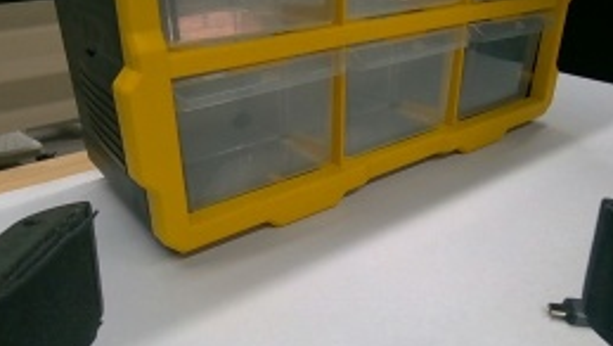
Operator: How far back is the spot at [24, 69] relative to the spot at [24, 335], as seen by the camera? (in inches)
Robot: 46.6 in
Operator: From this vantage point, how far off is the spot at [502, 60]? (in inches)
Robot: 17.7 in
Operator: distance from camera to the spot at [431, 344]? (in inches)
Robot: 9.4 in
